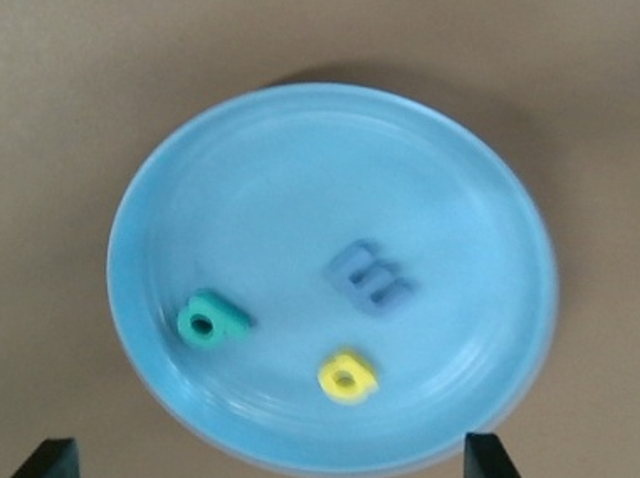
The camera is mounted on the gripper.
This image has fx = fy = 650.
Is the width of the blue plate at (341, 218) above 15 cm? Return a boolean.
True
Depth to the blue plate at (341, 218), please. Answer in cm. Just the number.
29.4
